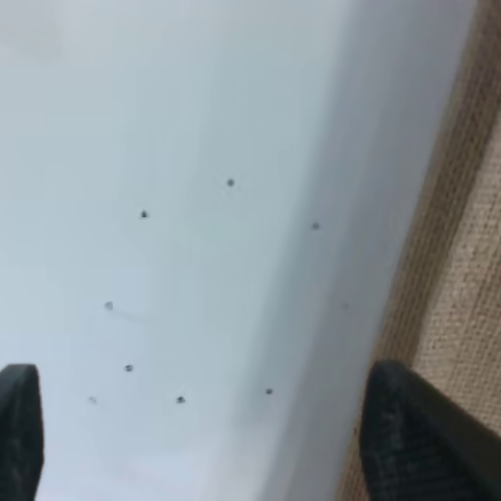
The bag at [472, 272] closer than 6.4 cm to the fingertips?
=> No.
